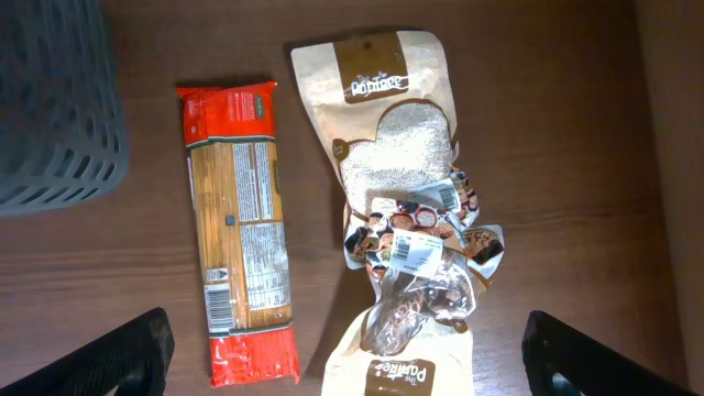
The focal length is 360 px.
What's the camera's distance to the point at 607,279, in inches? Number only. 16.4
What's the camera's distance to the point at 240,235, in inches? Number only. 13.1
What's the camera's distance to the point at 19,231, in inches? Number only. 13.5
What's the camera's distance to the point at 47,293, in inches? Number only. 13.5
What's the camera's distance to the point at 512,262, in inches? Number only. 15.8
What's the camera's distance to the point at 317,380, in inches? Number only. 14.6
